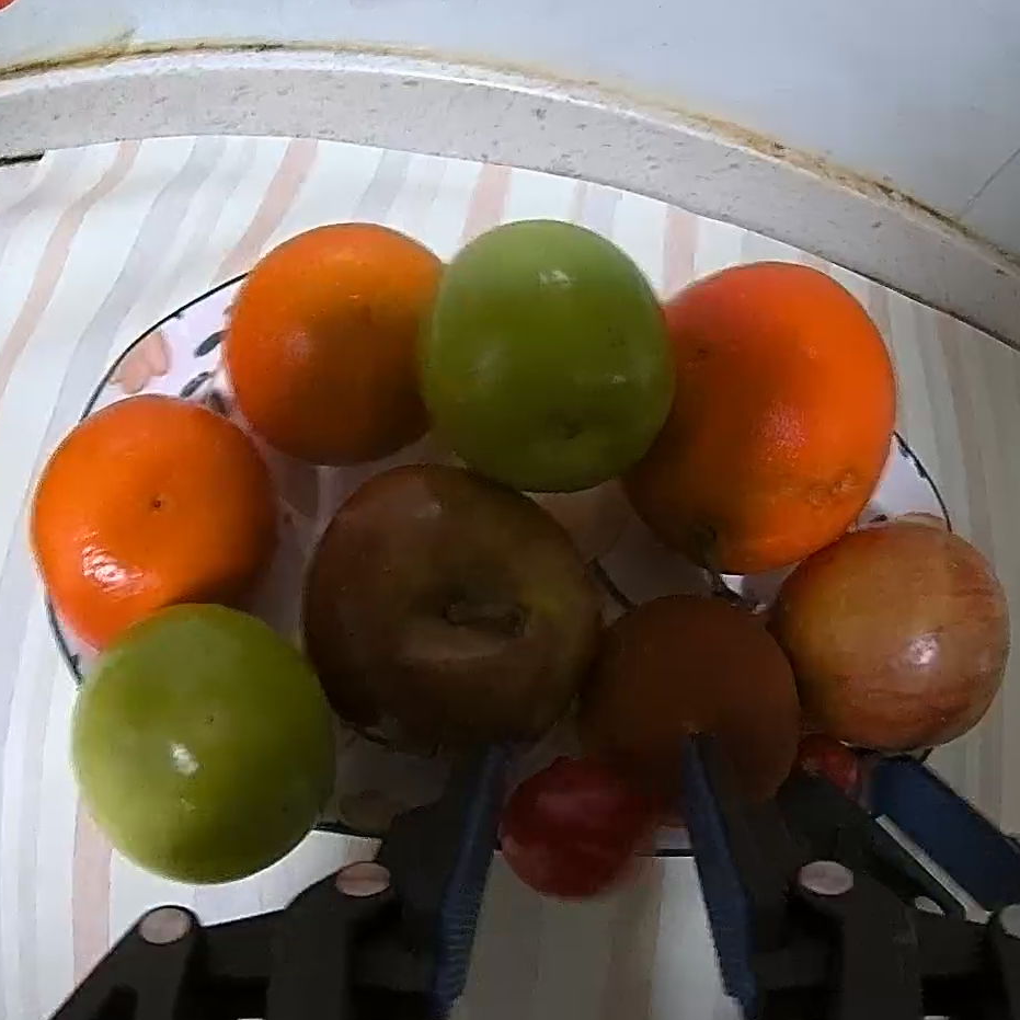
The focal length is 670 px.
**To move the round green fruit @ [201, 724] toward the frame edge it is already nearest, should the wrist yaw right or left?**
right

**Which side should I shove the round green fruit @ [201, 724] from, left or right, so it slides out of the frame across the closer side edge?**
right

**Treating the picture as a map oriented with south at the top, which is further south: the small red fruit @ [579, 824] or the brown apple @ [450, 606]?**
the brown apple

